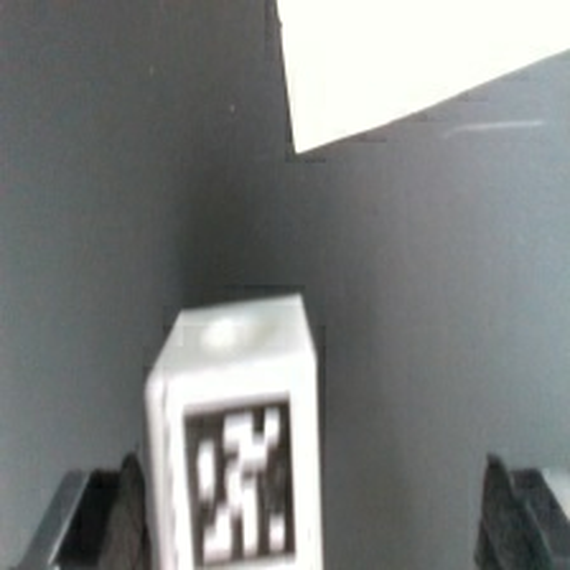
How far is point <545, 141> located from point <187, 232>? I need it in centimetres. Somewhere around 9.3 centimeters.
For this image, determine the depth of point <265, 80>. I need it in centimetres. The camera is 9.9 centimeters from point <265, 80>.
How far off is point <286, 105> from whoever took this picture? I need it in centimetres. Roughly 10.0 centimeters.
I need the actual distance from point <80, 449> to point <286, 105>, not the on-screen one. I need it in centimetres. Somewhere around 7.3 centimeters.
How far away does point <545, 141> sit from the point where this was shot? I need it in centimetres. Estimated at 10.4 centimeters.
Check whether the distance from the camera to point <80, 449> exceeds 6.5 centimeters. (yes/no) Yes.
What depth does the camera see point <375, 123> at? I need it in centimetres. It's about 10.1 centimeters away.
